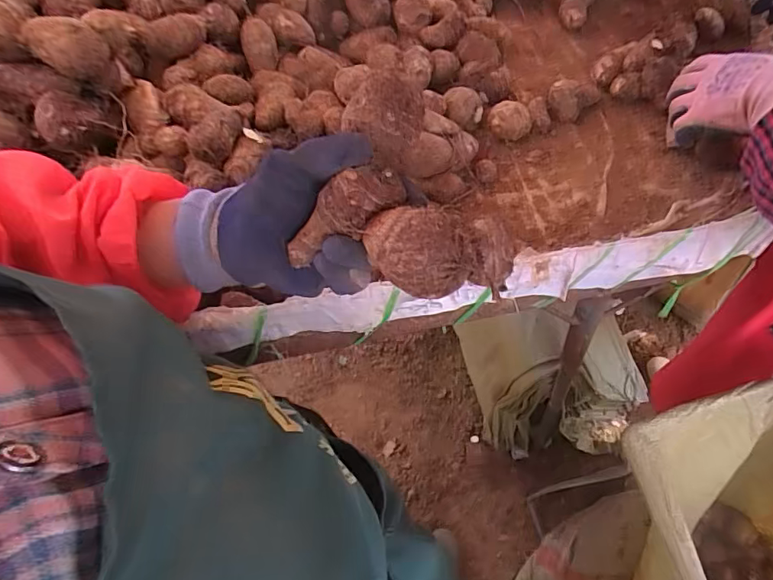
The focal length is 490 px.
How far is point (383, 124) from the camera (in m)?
0.304
